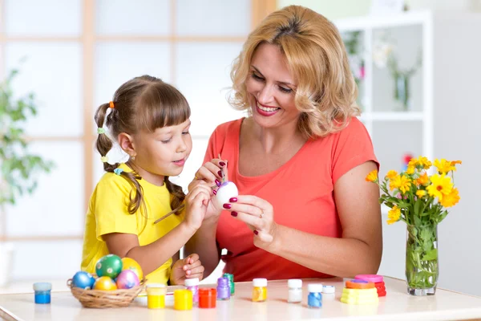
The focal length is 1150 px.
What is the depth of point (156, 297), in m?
2.268
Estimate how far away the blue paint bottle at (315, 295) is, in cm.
226.8
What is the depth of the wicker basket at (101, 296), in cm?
224.3
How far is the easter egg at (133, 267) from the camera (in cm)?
228.6
